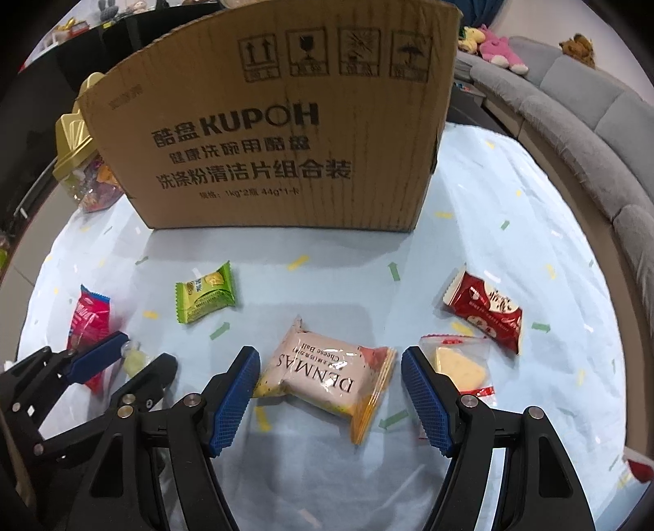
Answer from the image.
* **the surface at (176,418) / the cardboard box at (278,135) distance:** 131 millimetres
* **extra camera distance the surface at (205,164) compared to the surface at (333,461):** 27 millimetres
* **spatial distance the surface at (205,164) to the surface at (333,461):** 180 millimetres
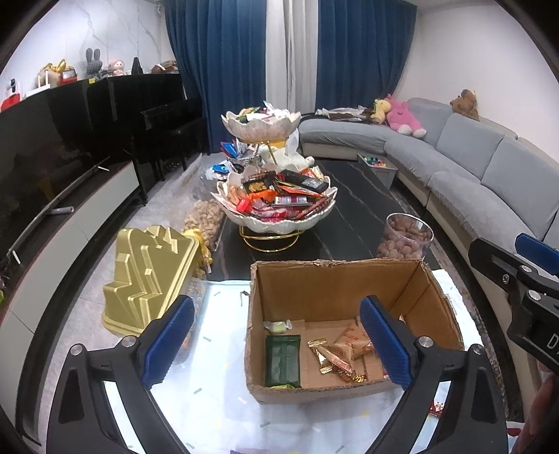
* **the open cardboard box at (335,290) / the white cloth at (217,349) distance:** 208 millimetres
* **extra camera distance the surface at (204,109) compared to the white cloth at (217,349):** 1774 millimetres
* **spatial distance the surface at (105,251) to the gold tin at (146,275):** 1246 millimetres
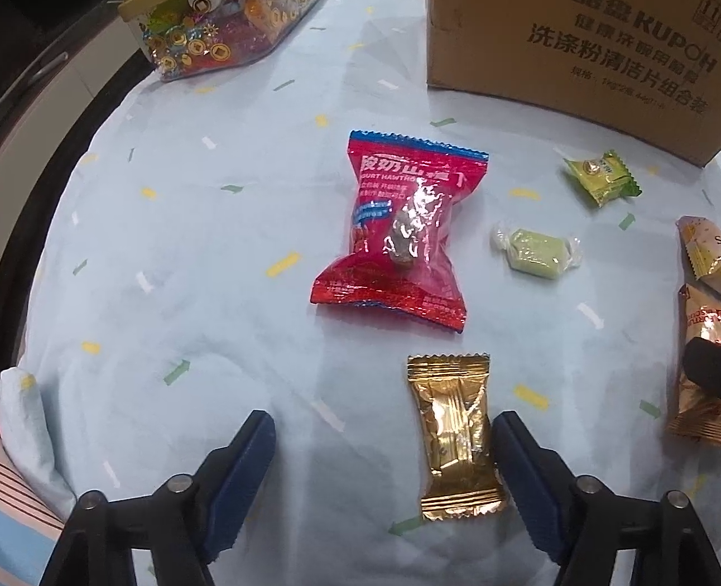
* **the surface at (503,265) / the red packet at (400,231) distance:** 50 millimetres
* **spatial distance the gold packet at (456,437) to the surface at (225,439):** 86 millimetres
